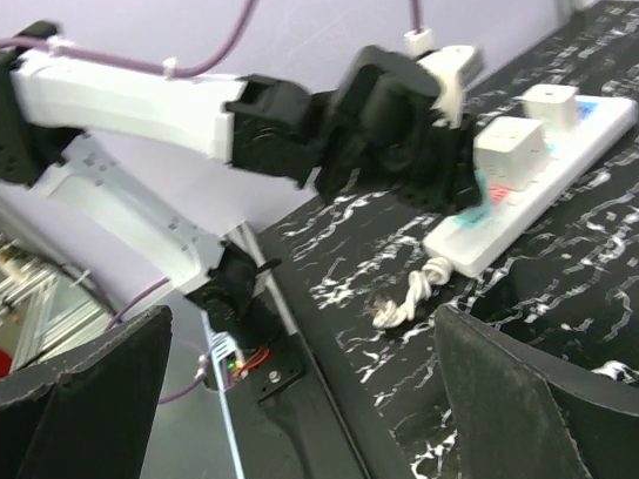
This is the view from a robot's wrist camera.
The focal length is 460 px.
Q: Which is further off, the point at (55, 237) or the point at (174, 113)? Reply in plain English.
A: Between the point at (174, 113) and the point at (55, 237), the one that lies farther from the camera is the point at (55, 237).
Q: For the point at (557, 142) and the point at (517, 290), which is farther from the camera? Reply in plain English.
A: Of the two, the point at (557, 142) and the point at (517, 290), the farther is the point at (557, 142).
Q: which one is more distant the point at (338, 373) or the point at (388, 0)
Reply in plain English.
A: Looking at the point at (338, 373) and the point at (388, 0), the one further back is the point at (388, 0).
Q: From where this photo was taken, how far away is the point at (558, 344)? I need it in centimeters. Reply in plain English.
A: The estimated depth of the point at (558, 344) from the camera is 43.2 cm.
